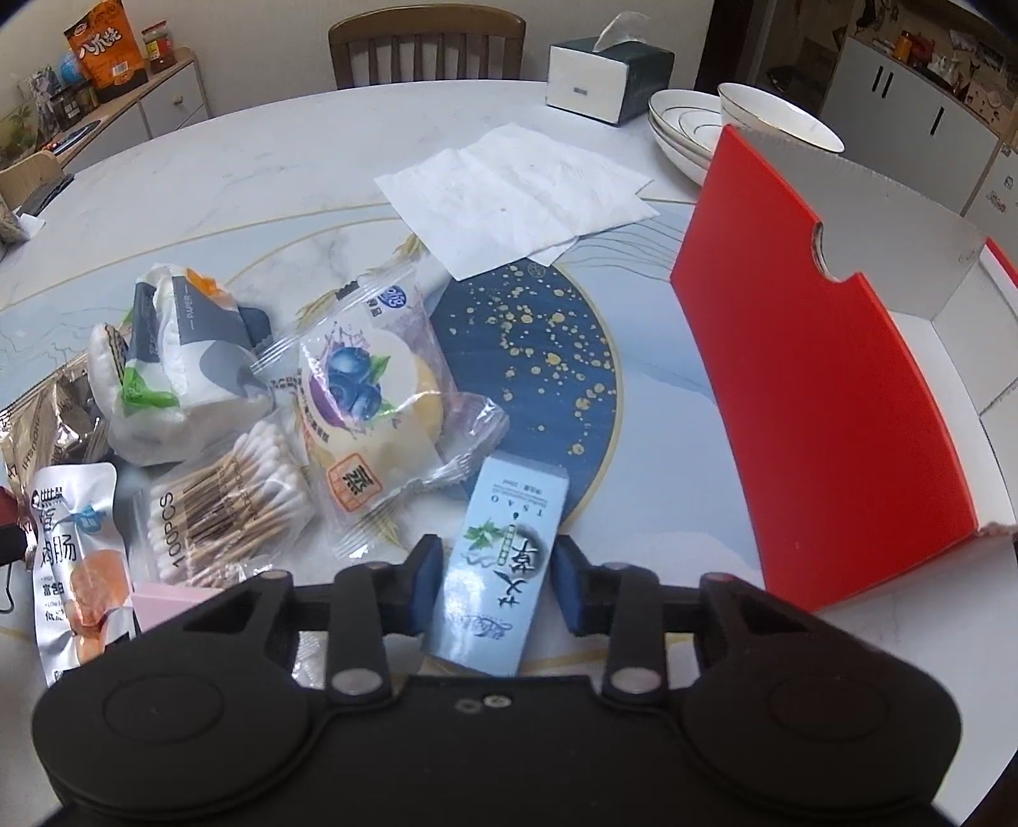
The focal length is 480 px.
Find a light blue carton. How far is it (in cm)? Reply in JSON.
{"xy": [500, 560], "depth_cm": 13.2}
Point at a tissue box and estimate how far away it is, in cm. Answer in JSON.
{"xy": [605, 77], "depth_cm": 35.1}
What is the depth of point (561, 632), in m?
0.164
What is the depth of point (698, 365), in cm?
23.3
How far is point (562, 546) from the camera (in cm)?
13.0
